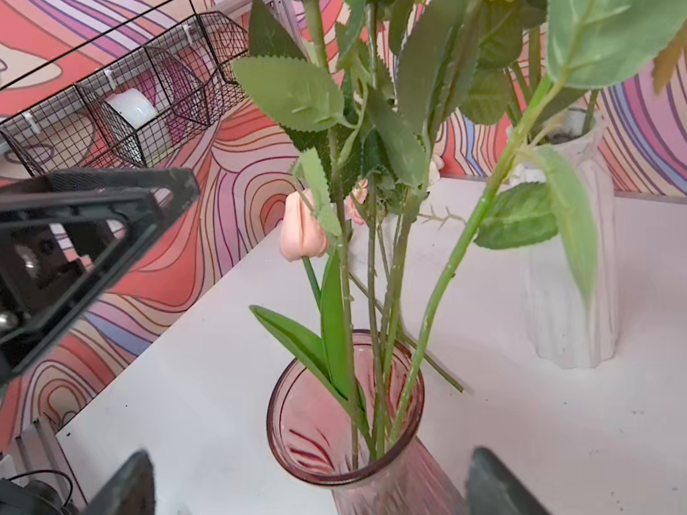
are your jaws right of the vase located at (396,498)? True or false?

False

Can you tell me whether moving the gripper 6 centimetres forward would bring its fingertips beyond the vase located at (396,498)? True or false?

False

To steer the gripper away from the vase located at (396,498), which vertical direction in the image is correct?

Up

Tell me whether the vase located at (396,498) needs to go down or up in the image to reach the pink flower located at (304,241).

Up

